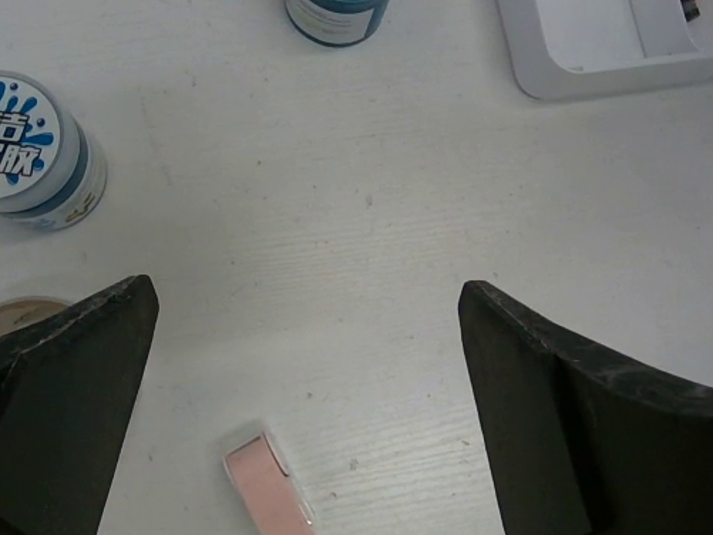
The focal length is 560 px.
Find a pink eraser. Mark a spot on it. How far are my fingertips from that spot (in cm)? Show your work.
Where the fingertips would meet: pixel (305, 291), depth ≈ 14.9 cm
Pink eraser: pixel (258, 473), depth ≈ 27.5 cm
Ahead = object depth - fingertip depth = 27.5 - 14.9 = 12.6 cm
Right of the fingertips ≈ -2.8 cm
Down from the fingertips ≈ 10.4 cm
Straight-line distance = sqrt(ahead^2 + right^2 + down^2) = sqrt(12.6^2 + (-2.8)^2 + 10.4^2) = 16.6 cm
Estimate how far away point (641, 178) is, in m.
0.361
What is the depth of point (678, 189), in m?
0.362
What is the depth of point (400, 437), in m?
0.317
